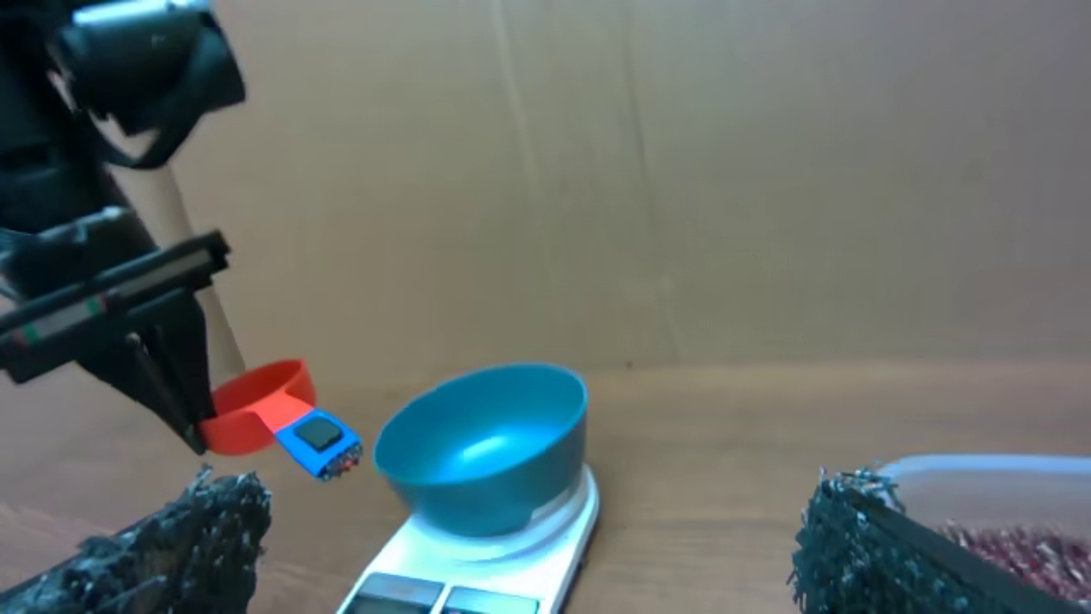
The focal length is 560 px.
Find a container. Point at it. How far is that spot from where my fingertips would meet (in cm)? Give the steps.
Where the fingertips would meet: at (539, 507), depth ≈ 9.5 cm
Container: at (999, 486), depth ≈ 30.0 cm
Ahead = object depth - fingertip depth = 30.0 - 9.5 = 20.5 cm
Right of the fingertips ≈ 25.1 cm
Down from the fingertips ≈ 6.5 cm
Distance = √(ahead² + right² + down²) = √(20.5² + 25.1² + 6.5²) = 33.1 cm
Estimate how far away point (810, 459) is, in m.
0.448
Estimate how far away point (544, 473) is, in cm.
36.8
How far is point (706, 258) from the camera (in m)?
0.603
